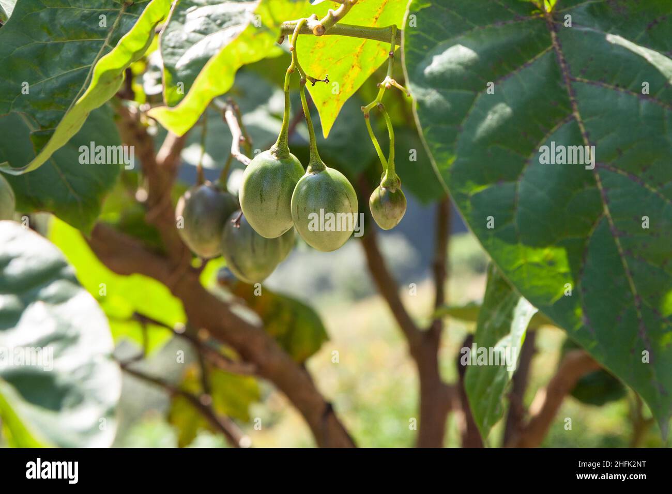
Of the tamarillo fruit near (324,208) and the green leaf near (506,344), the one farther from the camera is the green leaf.
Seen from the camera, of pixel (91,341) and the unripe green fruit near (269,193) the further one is the unripe green fruit near (269,193).
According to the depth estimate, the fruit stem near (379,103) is 613 millimetres from the camera.
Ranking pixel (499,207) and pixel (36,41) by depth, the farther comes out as pixel (36,41).
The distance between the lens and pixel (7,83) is 598 millimetres.
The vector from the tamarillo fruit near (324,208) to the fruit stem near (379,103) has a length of 79 millimetres.
